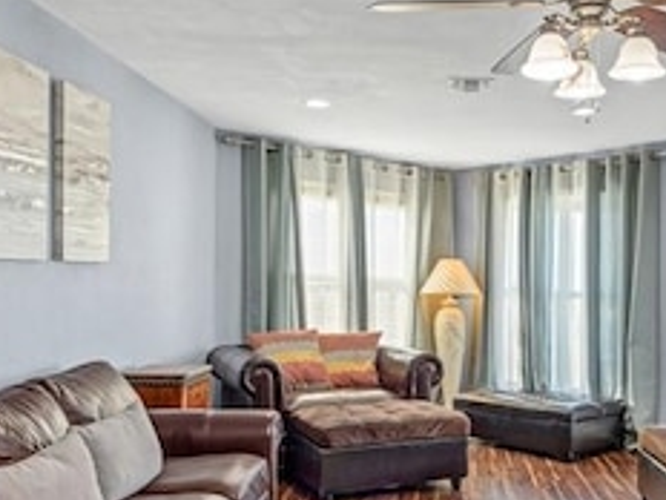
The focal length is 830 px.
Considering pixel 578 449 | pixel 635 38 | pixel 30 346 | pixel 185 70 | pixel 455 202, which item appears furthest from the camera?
pixel 455 202

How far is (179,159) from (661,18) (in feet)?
12.1

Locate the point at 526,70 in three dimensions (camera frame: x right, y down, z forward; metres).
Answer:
(0.62, -0.56, 2.57)

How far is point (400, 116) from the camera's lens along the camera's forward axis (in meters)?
5.65

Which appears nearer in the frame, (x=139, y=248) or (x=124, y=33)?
(x=124, y=33)

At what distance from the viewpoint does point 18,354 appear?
12.1 feet

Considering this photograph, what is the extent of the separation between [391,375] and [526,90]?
222cm

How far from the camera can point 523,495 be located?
16.0ft

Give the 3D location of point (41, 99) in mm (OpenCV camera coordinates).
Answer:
(-1205, -632, 3842)

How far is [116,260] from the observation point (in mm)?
4693

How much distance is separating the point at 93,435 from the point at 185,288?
8.73 ft

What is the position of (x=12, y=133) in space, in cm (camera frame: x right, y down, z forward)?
(-124, -45, 360)

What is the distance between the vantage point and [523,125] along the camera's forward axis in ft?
19.0

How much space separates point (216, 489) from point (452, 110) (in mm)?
3083

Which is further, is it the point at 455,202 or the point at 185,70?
the point at 455,202

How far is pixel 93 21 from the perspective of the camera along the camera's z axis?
13.2 ft

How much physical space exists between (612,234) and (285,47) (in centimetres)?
347

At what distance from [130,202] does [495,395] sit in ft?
10.7

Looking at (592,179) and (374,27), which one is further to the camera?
(592,179)

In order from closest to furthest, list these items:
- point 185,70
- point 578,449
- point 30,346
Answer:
point 30,346, point 185,70, point 578,449

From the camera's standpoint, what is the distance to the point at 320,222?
7081mm

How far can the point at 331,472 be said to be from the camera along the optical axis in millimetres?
4791

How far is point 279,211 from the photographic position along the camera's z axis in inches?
263
